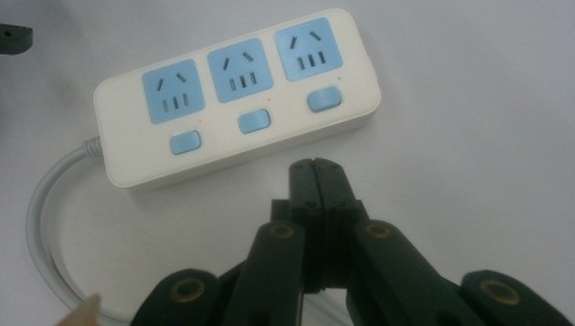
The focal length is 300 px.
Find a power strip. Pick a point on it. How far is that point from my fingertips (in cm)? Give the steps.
Where the fingertips would meet: at (310, 180), depth ≈ 11.2 cm
Power strip: at (275, 88), depth ≈ 17.1 cm
Ahead = object depth − fingertip depth = 17.1 − 11.2 = 5.9 cm
Right of the fingertips ≈ -1.5 cm
Down from the fingertips ≈ -4.9 cm
Straight-line distance = √(ahead² + right² + down²) = √(5.9² + (-1.5)² + (-4.9)²) = 7.8 cm
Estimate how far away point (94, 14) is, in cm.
22.1
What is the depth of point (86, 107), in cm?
21.1
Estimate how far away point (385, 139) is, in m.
0.193
